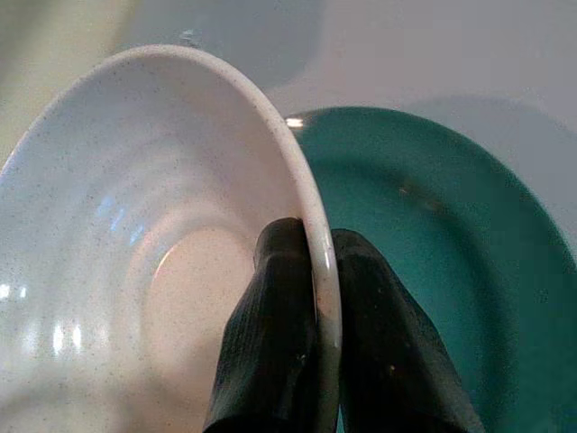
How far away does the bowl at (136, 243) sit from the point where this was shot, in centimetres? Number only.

16.2

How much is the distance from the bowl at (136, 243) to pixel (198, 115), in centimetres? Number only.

7.0

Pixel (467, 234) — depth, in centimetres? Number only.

14.9

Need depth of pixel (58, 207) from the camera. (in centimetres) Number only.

15.8

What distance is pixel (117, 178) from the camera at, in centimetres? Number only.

15.6

